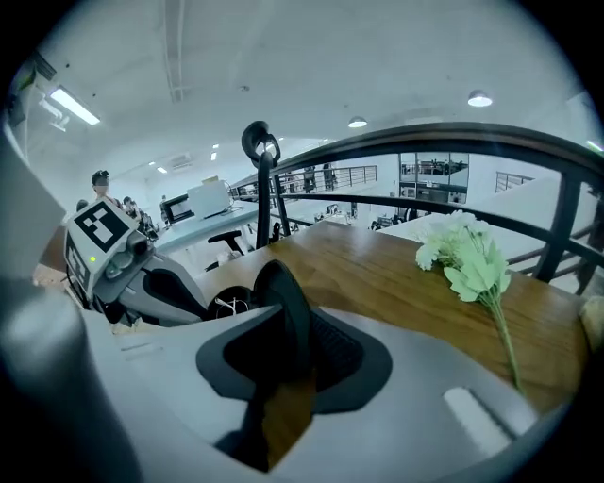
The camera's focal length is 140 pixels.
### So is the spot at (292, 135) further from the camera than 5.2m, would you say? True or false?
false

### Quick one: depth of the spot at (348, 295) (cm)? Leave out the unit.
19.1

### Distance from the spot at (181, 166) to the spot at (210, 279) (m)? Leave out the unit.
5.452

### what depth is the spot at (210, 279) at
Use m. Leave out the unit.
0.285

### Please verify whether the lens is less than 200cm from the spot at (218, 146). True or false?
false

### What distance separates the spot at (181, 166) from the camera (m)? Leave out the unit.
3.537

